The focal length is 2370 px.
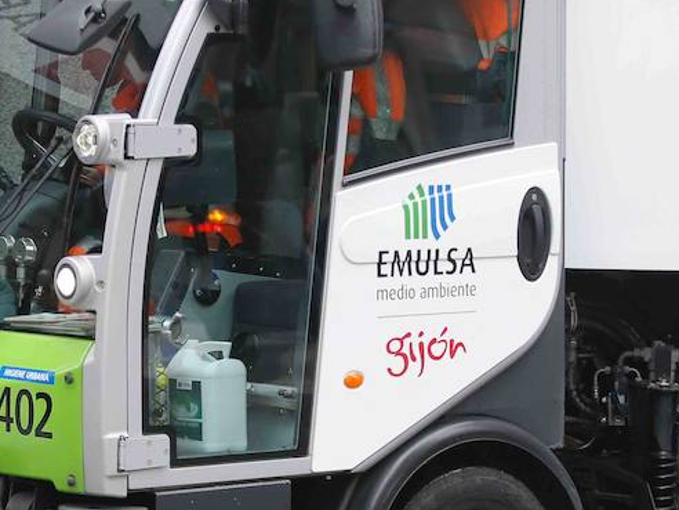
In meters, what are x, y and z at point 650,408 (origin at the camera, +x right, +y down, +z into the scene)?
(1.06, 0.52, 8.09)

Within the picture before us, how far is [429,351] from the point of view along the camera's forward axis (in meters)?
7.20

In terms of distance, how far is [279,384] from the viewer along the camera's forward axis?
693 cm

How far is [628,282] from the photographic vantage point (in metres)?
8.18

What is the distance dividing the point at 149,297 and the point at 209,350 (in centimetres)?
27

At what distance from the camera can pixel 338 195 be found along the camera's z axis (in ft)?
22.8

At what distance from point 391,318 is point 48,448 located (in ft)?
3.69

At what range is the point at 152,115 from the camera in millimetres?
6588

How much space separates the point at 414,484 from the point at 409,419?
247 millimetres

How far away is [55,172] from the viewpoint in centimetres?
694

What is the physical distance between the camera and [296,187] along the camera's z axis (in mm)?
6925

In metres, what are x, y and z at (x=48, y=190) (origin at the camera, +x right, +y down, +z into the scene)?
(-0.85, -0.19, 6.94)

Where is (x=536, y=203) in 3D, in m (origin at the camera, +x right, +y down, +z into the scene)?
(0.61, -0.16, 7.44)

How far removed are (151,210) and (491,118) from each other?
1.29m

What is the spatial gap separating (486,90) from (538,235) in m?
0.49

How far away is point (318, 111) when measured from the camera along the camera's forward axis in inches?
273

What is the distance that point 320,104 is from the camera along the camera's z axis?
693 cm

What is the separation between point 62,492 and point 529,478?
1643mm
